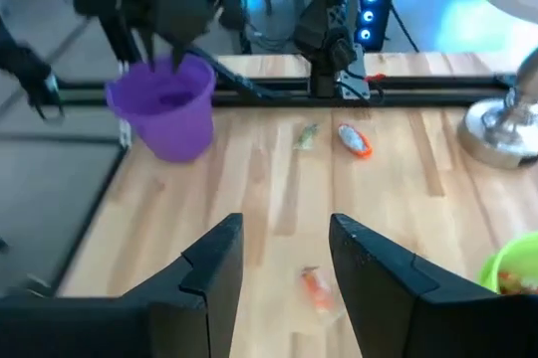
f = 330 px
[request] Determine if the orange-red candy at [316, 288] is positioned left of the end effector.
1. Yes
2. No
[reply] 2. No
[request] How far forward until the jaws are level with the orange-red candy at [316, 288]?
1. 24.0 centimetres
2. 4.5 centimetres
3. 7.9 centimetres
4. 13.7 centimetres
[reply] 1. 24.0 centimetres
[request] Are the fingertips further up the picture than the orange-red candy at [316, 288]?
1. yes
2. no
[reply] 1. yes
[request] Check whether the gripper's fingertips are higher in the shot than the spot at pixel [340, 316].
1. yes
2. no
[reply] 1. yes
